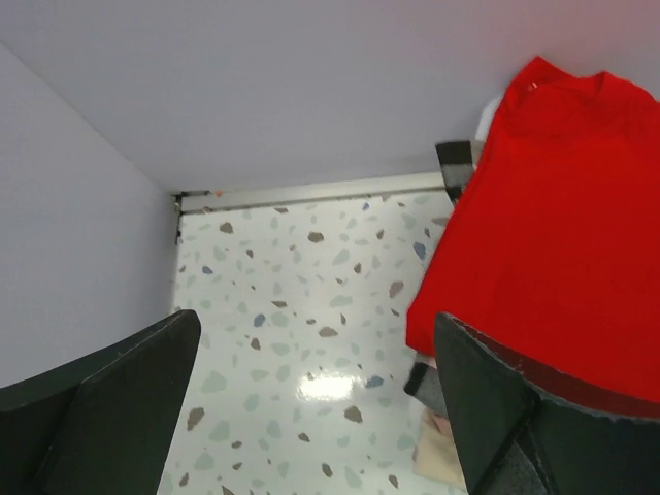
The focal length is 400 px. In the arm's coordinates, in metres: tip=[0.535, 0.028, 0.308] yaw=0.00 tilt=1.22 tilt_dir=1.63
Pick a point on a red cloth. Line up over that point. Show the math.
Red cloth: at (547, 260)
Spot straight below the gripper: (372, 375)
Error right in the picture ≈ 0.151 m
Error up in the picture ≈ 0.077 m
Picture right, in the arm's axes = (cos(yaw), sin(yaw)) = (cos(0.00), sin(0.00)) = (1.000, 0.000)
Picture up, in the arm's axes = (-sin(yaw), cos(yaw)) = (0.000, 1.000)
Move = error right × picture right + error up × picture up = 0.151 × (1.000, 0.000) + 0.077 × (0.000, 1.000) = (0.151, 0.077) m
New position = tip + move = (0.535, 0.028) + (0.151, 0.077) = (0.686, 0.105) m
Length of the move = √(0.151² + 0.077²) = 0.169 m
Already lined up (within 0.02 m)? 0.169 ≥ 0.02, so no
